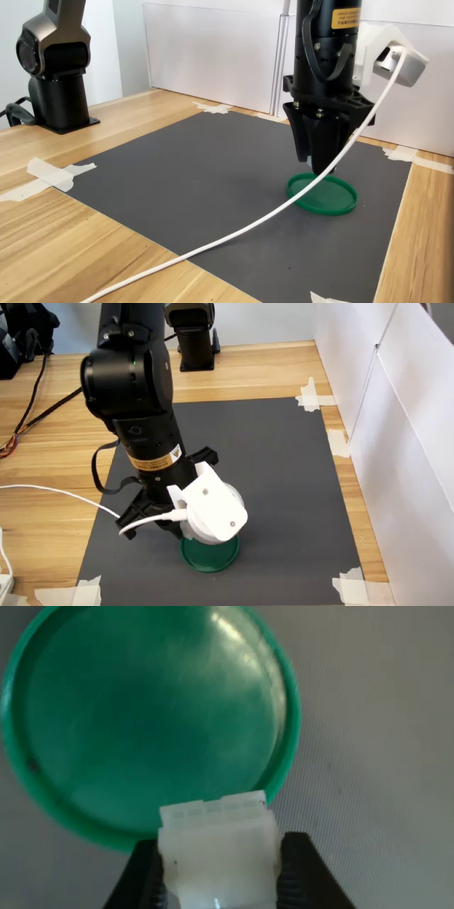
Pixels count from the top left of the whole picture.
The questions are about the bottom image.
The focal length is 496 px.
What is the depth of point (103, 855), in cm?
17.7
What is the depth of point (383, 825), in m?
0.18
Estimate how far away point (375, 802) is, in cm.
17.3
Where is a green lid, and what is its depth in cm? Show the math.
Pixel: (149, 705)
Edge pixels: (6, 751), (283, 652)
Apparent size = √((283 − 6)² + (751 − 652)²) = 294 px
Real size ≈ 9.2 cm
Depth = focal length × real size ÷ apparent size = 496 × 9.2 ÷ 294 = 15.5 cm
